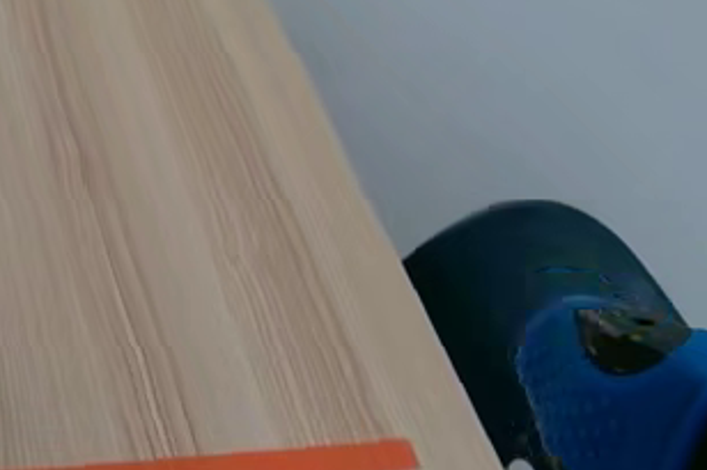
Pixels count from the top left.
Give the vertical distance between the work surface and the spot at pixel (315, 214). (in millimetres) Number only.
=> 0
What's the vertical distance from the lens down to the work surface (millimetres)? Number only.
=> 367
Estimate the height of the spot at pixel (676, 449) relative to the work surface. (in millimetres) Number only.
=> 315
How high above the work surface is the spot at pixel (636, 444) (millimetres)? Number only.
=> 310
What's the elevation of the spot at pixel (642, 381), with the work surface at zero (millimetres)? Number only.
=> 315
